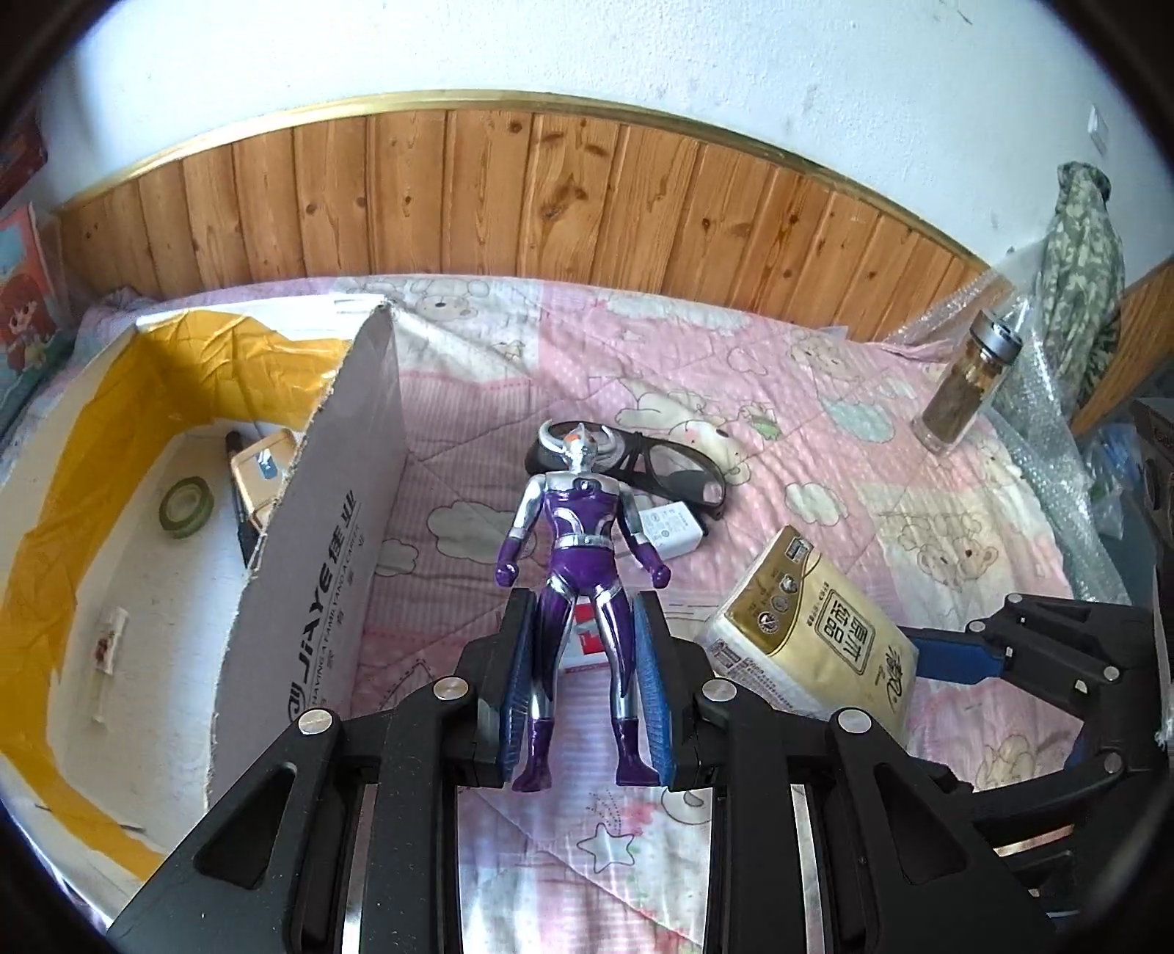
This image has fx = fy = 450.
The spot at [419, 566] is 0.000 metres above the bed.
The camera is 0.230 metres above the bed.
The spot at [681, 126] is 0.217 metres above the bed.
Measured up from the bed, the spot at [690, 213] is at 0.113 metres.
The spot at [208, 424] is 0.021 metres above the bed.
